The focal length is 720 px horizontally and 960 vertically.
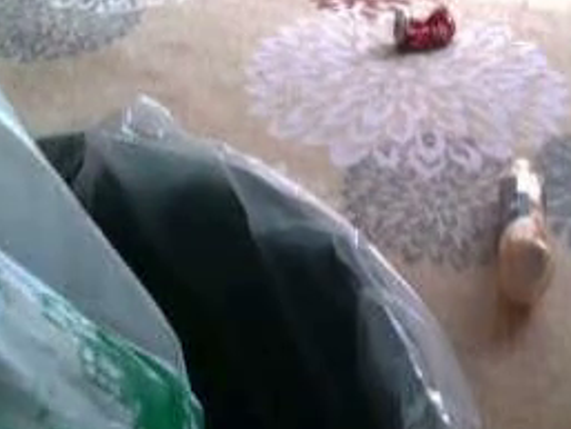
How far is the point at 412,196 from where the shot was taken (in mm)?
994

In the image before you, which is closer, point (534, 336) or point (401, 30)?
point (534, 336)

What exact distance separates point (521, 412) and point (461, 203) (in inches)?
12.67

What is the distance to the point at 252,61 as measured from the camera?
1.338 metres

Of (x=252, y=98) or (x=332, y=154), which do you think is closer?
(x=332, y=154)

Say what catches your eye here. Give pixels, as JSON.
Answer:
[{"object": "trash bin", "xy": [261, 352]}]

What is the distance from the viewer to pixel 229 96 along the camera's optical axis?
4.043 feet

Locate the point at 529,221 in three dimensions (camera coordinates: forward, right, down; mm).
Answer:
(824, 289, 5)

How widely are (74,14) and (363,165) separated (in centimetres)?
72.0

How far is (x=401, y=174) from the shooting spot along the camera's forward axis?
1040mm

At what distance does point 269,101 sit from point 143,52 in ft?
0.938

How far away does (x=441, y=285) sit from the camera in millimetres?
847

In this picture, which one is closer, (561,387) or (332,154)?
(561,387)

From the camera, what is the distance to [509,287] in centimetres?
81.4

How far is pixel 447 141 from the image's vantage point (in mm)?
1100

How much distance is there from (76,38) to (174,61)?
8.03 inches

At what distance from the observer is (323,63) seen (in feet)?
4.335

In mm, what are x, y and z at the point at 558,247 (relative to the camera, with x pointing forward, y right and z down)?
(889, 352, 31)
